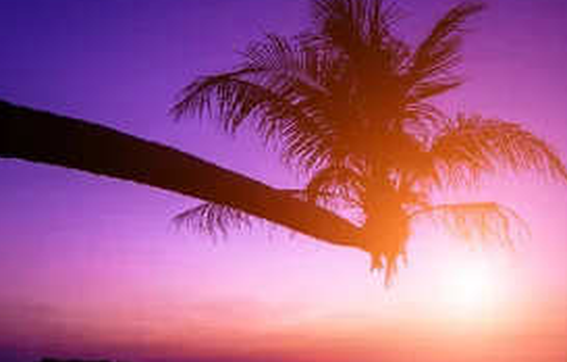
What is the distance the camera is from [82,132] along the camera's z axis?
293cm

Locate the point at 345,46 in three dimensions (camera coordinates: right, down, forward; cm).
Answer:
(60, -130, 746)

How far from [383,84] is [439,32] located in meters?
0.95

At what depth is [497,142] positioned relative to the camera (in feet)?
25.2

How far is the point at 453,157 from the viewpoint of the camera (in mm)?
7494

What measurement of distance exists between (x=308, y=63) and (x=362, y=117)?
2.71 ft

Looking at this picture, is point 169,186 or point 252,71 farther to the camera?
point 252,71

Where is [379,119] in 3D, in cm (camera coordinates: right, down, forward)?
(86, -56, 700)

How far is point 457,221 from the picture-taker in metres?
7.58

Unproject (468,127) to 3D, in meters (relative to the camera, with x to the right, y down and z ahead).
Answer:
(1.81, -0.53, 7.63)

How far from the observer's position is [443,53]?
24.8ft

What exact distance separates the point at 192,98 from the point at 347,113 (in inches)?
61.4

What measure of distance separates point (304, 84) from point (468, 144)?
1.70 meters

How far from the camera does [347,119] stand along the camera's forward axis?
699 centimetres

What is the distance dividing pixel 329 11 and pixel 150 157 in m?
4.85

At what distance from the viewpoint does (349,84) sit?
23.7 ft

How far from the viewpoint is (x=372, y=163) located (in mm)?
6559

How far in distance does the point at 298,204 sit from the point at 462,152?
336 cm

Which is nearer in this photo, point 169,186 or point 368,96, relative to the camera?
point 169,186

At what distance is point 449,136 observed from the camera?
7520 millimetres
